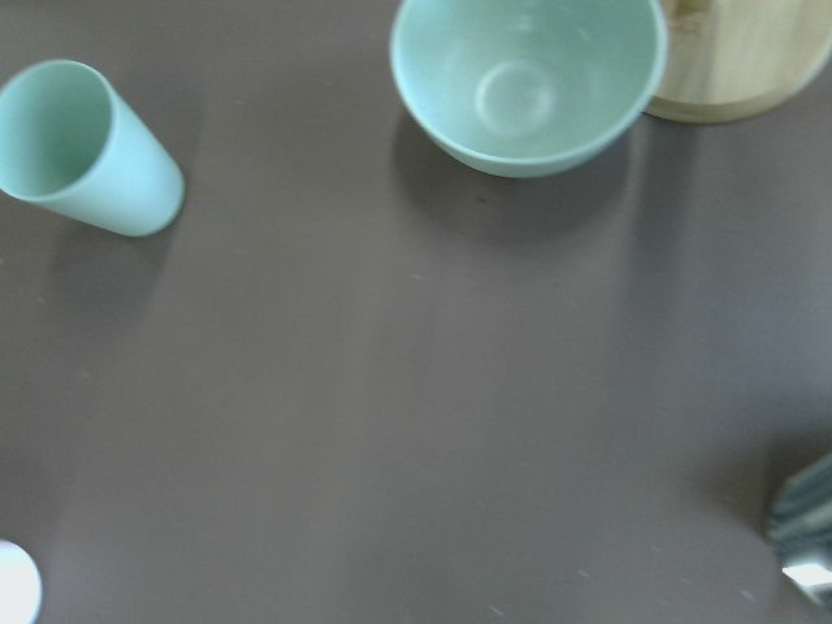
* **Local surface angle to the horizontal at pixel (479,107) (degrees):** 13
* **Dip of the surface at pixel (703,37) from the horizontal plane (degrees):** 0
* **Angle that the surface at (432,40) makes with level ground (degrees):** 63
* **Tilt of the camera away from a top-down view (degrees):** 15
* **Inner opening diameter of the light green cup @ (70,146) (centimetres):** 7.4
